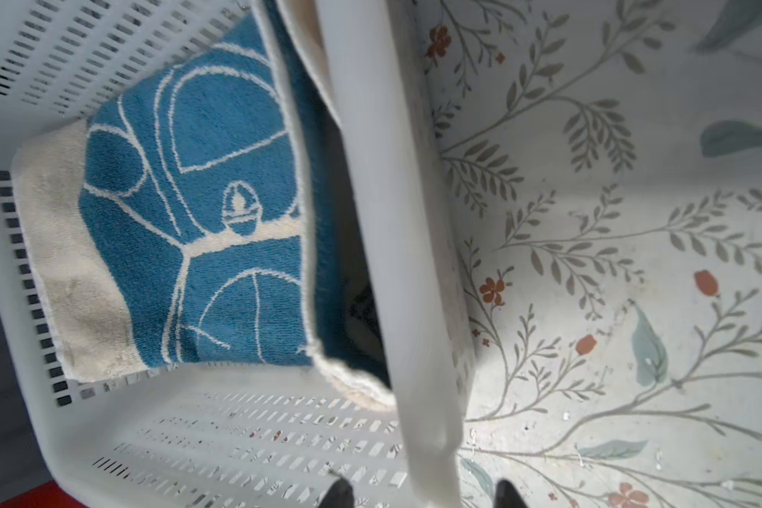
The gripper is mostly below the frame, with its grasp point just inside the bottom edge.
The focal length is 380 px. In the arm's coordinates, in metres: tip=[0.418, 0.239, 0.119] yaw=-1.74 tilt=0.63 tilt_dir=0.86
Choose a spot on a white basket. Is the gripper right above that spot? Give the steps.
White basket: pixel (200, 452)
Where the gripper would land: (420, 500)
Offset right in the image ≈ -0.166 m
Offset up in the image ≈ -0.059 m, ignoring height (the point only appears above the landing spot because of the viewpoint)
Image right, in the arm's axes = (cos(yaw), sin(yaw)) = (cos(-1.74), sin(-1.74)) = (-0.168, -0.986)
Image up, in the arm's axes = (-sin(yaw), cos(yaw)) = (0.986, -0.168)
Move = offset right × image right + offset up × image up = -0.166 × (-0.168, -0.986) + (-0.059) × (0.986, -0.168) = (-0.030, 0.174) m
New position = tip + move = (0.418, 0.239) + (-0.030, 0.174) = (0.388, 0.413) m
Distance to move = √((-0.030)² + 0.174²) = 0.177 m
Lined up (within 0.02 m)? 0.177 ≥ 0.02, so no
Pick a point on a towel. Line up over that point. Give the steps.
Towel: pixel (173, 198)
Where the gripper would land: (420, 500)
Offset right in the image ≈ -0.223 m
Offset up in the image ≈ 0.076 m
Image right, in the arm's axes = (cos(yaw), sin(yaw)) = (cos(-1.74), sin(-1.74)) = (-0.168, -0.986)
Image up, in the arm's axes = (-sin(yaw), cos(yaw)) = (0.986, -0.168)
Move = offset right × image right + offset up × image up = -0.223 × (-0.168, -0.986) + 0.076 × (0.986, -0.168) = (0.112, 0.207) m
New position = tip + move = (0.418, 0.239) + (0.112, 0.207) = (0.530, 0.446) m
Distance to move = √(0.112² + 0.207²) = 0.235 m
Lined up to begin with (within 0.02 m)? 0.235 ≥ 0.02, so no
